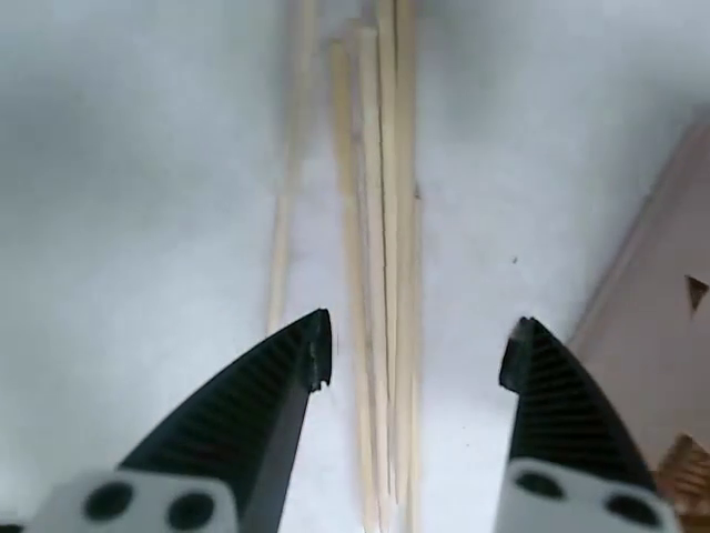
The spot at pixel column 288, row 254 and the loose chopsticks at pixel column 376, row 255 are 0.032 m apart.
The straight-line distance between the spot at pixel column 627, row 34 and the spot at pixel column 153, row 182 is 0.166 m.
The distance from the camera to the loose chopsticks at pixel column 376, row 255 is 0.184 m.
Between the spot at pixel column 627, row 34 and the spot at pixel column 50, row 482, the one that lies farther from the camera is the spot at pixel column 50, row 482.
